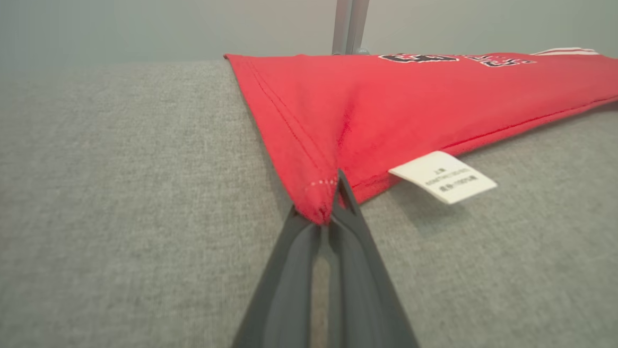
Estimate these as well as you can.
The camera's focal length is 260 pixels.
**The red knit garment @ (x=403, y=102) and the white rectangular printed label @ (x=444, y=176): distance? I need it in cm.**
That's roughly 6.9 centimetres.

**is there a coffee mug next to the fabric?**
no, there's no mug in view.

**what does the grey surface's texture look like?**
woven and slightly speckled, like fabric

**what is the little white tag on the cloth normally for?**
giving fabric and care info

